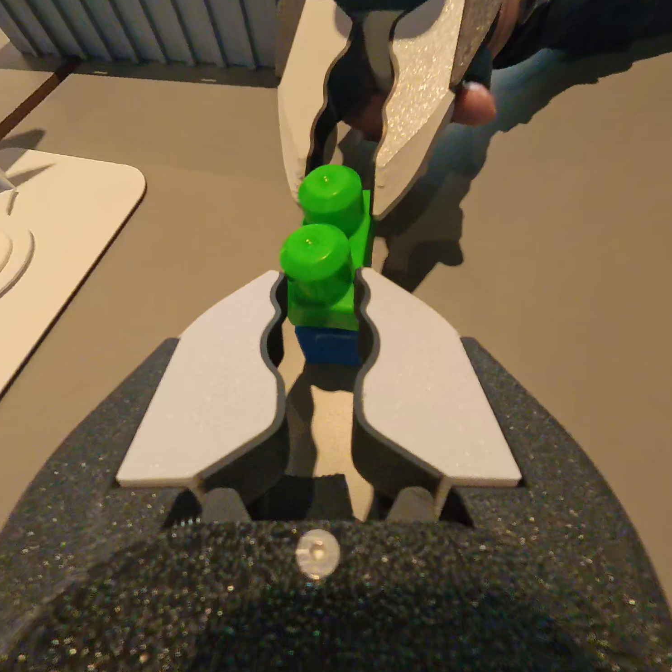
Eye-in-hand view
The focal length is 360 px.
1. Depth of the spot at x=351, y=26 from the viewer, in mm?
About 149 mm.
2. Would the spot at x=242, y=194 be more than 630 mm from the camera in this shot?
no
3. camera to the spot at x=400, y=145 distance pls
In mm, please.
Somewhere near 142 mm.
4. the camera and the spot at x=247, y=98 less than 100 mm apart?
no
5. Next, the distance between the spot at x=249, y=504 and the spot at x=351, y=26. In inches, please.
roughly 7.4 in
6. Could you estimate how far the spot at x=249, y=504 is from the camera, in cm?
It's roughly 5.7 cm from the lens.
